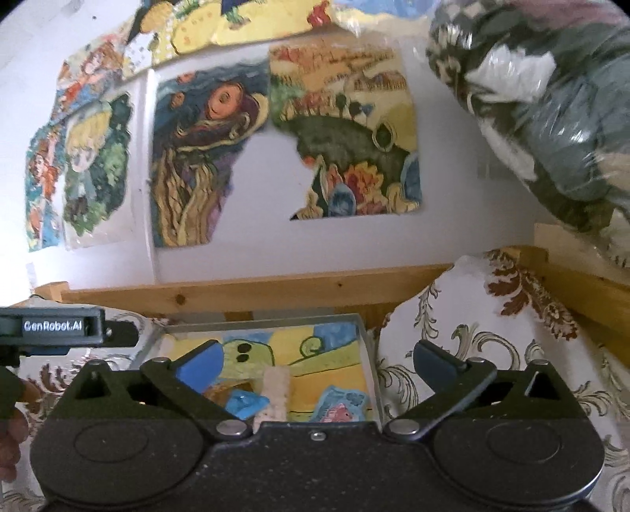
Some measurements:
Measured from the camera, the farther of the tray near (365, 347) and the blue wrapper near (246, 401) is the tray.
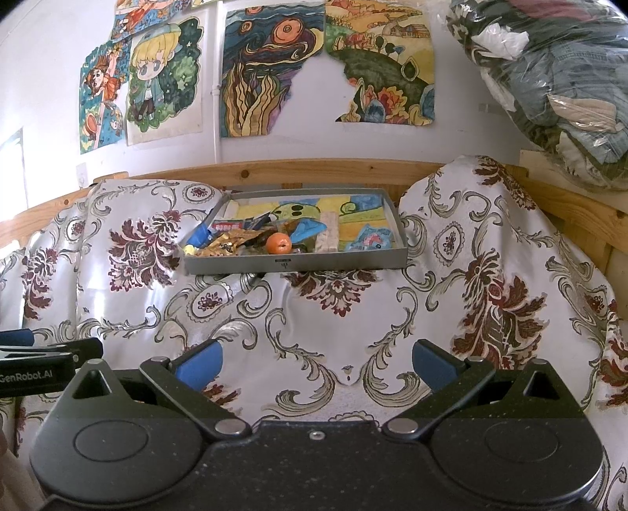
Measured from the camera, the farther of the pale wooden rail near (314, 171) and the grey tray near (294, 267) is the pale wooden rail.
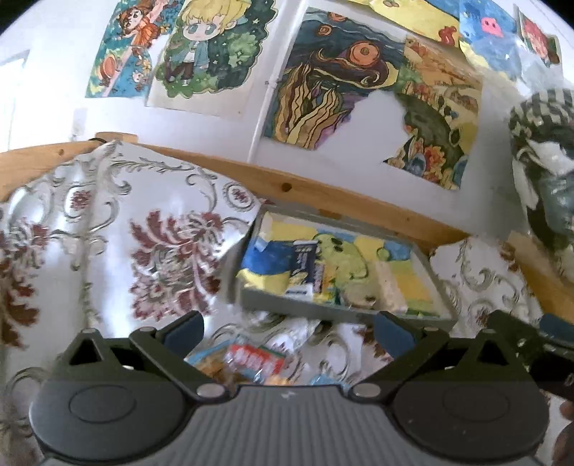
Measured from the camera, the farther of the dark blue stick packet near (301, 267) and the spot at pixel (383, 157) is the spot at pixel (383, 157).
